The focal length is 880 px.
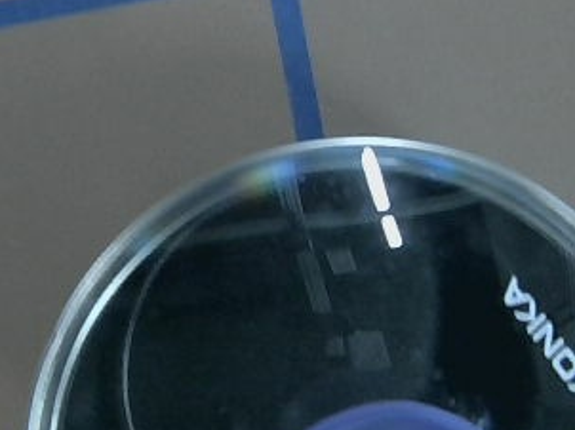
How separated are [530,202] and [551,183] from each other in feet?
0.258

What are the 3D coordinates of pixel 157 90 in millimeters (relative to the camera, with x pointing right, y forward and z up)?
(-47, 315, 45)

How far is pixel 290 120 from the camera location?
31.9 centimetres

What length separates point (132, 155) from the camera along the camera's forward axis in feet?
1.039

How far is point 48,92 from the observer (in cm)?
31.3

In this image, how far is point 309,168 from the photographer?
10.10 inches

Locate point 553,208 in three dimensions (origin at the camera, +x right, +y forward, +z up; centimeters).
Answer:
(7.5, 25.3, 0.2)

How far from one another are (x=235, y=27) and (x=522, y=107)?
4.25 inches

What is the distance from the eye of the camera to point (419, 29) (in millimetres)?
319

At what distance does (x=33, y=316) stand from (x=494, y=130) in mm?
181

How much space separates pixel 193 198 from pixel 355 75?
0.092 metres

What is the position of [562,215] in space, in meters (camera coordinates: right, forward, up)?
(0.077, 0.252, 0.000)

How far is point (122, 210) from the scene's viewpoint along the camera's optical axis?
318 millimetres

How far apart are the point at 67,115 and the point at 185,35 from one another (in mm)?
51

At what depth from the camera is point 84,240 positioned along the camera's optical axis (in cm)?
31.8

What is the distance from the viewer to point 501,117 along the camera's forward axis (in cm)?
32.4

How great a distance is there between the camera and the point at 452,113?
0.323 meters
